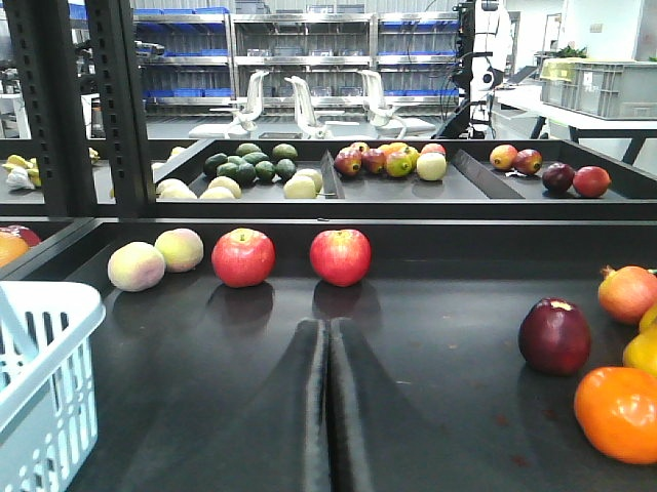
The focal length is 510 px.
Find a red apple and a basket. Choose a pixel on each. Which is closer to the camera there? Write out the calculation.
Red apple: pixel (242, 253), depth ~ 77.5 cm
Basket: pixel (48, 427), depth ~ 39.4 cm
Depths: 39.4 < 77.5
Closer: basket
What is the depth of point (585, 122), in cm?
212.9
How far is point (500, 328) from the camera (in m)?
0.69
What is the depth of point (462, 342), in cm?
65.6
